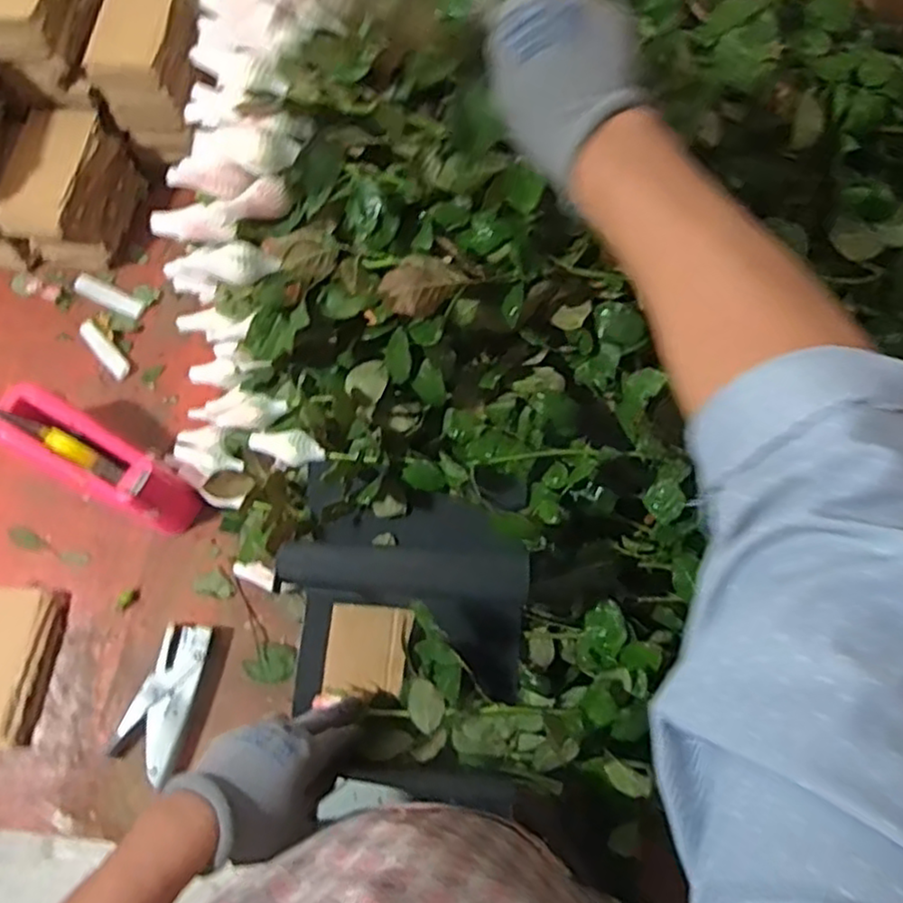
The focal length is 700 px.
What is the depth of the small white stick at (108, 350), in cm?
84.9
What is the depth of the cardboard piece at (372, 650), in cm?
67.1
